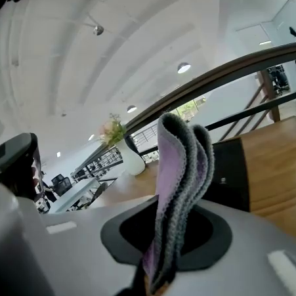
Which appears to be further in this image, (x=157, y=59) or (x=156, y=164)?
(x=157, y=59)

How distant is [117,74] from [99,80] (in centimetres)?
81.8

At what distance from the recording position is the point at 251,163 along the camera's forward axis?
0.539 feet

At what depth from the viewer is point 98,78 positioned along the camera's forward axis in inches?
143.77

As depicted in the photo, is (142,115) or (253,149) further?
(142,115)

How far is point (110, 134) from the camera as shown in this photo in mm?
460

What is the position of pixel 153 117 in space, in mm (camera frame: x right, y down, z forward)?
(29, -167, 539)

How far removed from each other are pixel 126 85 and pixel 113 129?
572.6 cm

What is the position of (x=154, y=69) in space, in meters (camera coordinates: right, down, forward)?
(0.177, -4.097, 4.426)

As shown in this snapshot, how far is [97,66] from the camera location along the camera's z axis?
9.931 feet

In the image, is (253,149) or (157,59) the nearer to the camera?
(253,149)

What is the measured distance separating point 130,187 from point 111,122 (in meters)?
0.315

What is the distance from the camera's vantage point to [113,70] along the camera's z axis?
3.598 meters

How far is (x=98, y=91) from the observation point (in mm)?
4487

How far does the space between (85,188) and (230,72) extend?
67.71 inches

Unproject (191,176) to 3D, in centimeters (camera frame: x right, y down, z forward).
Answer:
(3.2, 2.2, 6.9)

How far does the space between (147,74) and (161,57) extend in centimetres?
120.3

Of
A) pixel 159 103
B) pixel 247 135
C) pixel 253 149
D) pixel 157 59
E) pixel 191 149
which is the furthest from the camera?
pixel 157 59

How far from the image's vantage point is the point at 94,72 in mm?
3271

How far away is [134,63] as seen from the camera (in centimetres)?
361.9

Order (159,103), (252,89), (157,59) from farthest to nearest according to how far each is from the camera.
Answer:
(157,59)
(252,89)
(159,103)

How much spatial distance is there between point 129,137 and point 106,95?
5630mm

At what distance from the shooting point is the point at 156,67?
4310 millimetres
